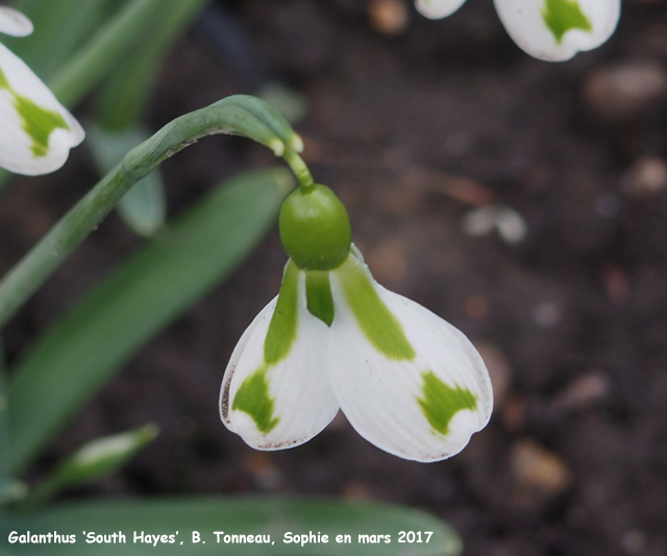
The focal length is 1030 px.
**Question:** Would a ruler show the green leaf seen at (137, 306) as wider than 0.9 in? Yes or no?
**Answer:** No.

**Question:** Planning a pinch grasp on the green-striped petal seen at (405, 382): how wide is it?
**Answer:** Approximately 0.5 in.

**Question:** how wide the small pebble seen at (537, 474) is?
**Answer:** Approximately 0.4 in.

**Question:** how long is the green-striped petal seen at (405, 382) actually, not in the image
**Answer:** Approximately 0.8 in.

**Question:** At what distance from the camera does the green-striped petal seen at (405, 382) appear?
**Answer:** Approximately 3.6 in.

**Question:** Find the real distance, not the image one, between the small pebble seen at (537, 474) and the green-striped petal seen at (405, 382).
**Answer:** Approximately 3.9 in.

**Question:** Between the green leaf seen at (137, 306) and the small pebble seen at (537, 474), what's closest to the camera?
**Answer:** The green leaf.

